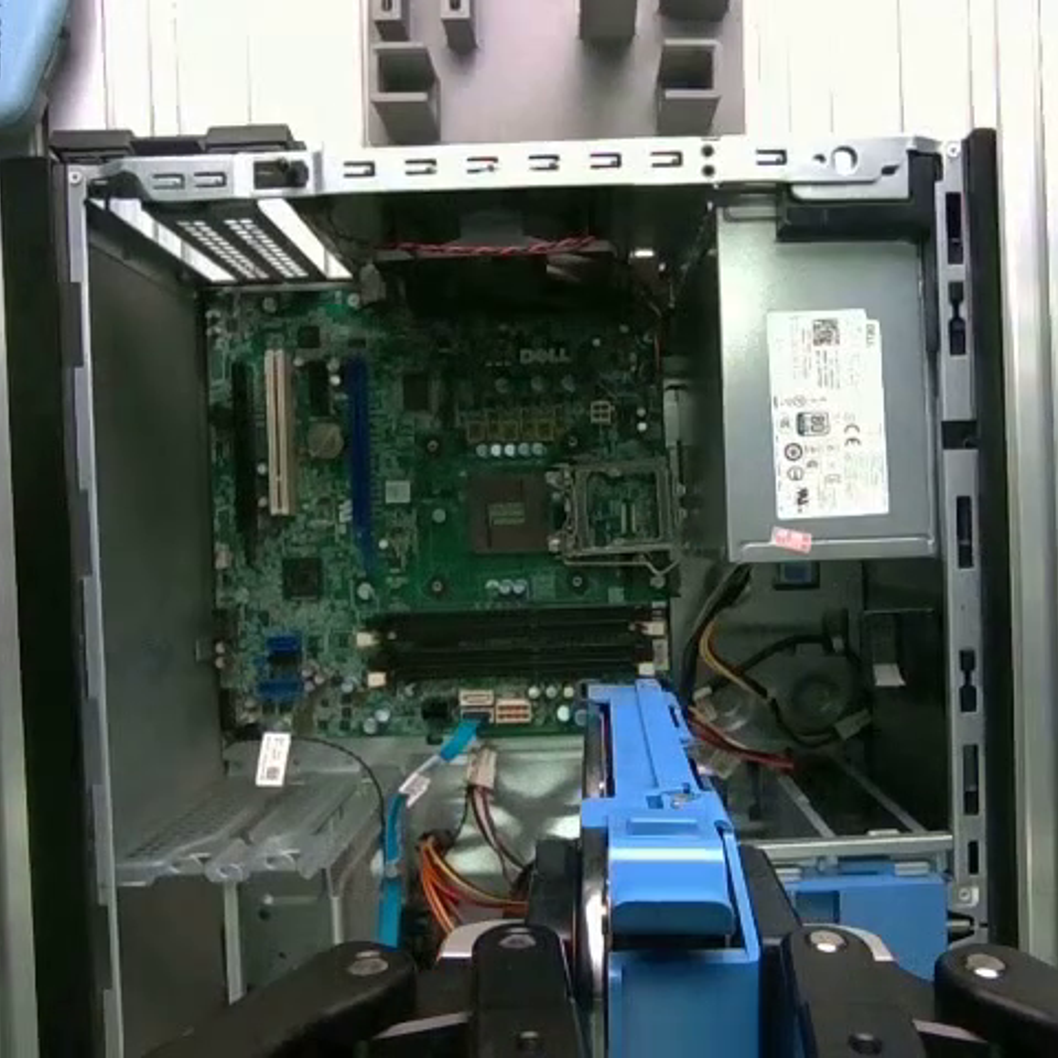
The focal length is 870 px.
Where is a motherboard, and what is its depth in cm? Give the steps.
Location: (446, 508)
Edges: (213, 515), (674, 507)
Apparent size = √((674 - 213)² + (515 - 507)²) = 461 px
Physical size ≈ 24.5 cm
Distance from the camera = focal length × physical size / apparent size = 870 × 24.5 / 461 = 46.2 cm
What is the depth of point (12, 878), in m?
0.485
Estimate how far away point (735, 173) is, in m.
0.312
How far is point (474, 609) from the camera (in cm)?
46.7
